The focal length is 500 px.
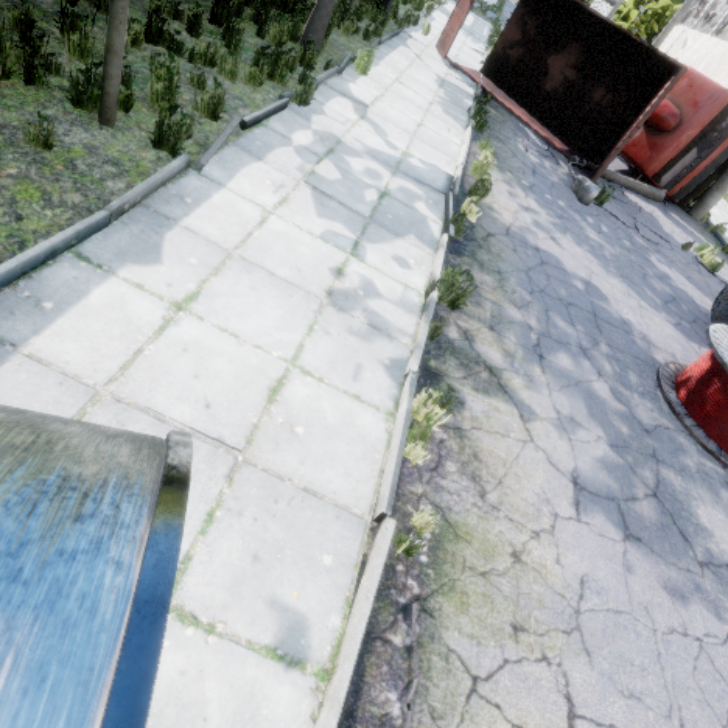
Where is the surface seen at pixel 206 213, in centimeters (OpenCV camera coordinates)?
(-161, -154, 501)

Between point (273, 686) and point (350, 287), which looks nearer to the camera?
point (273, 686)

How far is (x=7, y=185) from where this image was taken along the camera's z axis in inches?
161

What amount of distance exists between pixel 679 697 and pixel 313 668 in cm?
280

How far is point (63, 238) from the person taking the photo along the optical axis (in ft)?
12.5

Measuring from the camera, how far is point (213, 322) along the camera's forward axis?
13.5ft

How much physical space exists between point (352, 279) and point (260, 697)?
12.5ft

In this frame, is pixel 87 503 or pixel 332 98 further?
pixel 332 98

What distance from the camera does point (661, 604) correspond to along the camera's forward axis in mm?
4236

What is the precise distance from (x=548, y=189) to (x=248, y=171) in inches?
303

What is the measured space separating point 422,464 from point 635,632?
6.69ft

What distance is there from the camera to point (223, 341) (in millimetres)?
4005

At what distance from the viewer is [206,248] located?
15.3 ft

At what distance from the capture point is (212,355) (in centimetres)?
387

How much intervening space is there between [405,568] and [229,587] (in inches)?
46.3

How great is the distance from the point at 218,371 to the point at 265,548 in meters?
1.36

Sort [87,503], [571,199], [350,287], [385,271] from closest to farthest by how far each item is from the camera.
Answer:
[87,503]
[350,287]
[385,271]
[571,199]

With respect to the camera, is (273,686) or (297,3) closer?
(273,686)

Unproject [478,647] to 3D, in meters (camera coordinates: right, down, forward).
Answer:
(0.73, 1.81, 3.30)

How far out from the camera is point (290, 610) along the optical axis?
295 cm

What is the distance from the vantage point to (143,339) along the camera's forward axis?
12.2ft

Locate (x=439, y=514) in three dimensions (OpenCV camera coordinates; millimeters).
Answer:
(574, 1126, 3849)

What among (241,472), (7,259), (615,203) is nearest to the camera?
(241,472)
